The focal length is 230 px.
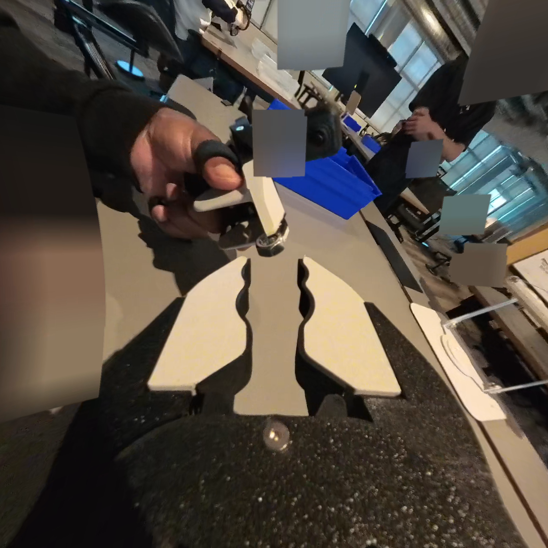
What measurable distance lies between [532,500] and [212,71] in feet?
6.932

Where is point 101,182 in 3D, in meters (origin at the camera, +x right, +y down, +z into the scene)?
(-0.191, -0.101, 0.255)

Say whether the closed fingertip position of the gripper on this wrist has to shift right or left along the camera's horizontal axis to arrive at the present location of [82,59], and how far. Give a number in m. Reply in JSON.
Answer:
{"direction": "left", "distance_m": 1.586}

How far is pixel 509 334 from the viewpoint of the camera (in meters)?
1.272

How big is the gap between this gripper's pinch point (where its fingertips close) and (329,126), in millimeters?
156

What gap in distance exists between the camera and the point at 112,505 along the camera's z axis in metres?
0.039

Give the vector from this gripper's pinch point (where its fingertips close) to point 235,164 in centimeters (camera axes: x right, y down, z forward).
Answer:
(-2.7, -6.7, 2.0)

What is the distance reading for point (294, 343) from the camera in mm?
266

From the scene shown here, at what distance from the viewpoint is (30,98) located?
0.198 m

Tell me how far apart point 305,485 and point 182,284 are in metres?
0.217

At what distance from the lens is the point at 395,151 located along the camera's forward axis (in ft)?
4.646

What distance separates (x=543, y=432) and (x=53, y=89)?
152.03 inches

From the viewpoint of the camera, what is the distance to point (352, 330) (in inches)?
3.07

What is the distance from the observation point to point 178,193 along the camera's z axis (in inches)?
7.89

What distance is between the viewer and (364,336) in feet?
0.250

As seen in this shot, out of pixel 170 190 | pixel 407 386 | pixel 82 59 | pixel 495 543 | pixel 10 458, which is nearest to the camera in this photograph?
pixel 495 543

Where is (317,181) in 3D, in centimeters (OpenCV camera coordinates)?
(9.8, -20.9, 51.6)

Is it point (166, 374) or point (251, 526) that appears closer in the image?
point (251, 526)

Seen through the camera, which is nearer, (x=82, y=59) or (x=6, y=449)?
(x=6, y=449)

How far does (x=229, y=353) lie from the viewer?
70 mm

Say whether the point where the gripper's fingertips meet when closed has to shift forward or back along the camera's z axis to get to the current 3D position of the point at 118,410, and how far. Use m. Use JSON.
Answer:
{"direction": "back", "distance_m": 0.087}

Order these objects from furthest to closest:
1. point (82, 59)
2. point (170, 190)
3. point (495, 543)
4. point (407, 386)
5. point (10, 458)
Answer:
1. point (82, 59)
2. point (170, 190)
3. point (10, 458)
4. point (407, 386)
5. point (495, 543)

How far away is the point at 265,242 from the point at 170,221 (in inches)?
4.51

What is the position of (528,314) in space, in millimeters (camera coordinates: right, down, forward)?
(5401, 870, 4886)

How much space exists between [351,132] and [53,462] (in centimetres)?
375.6

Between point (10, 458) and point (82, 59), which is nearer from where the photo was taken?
point (10, 458)

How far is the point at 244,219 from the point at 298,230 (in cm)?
25.5
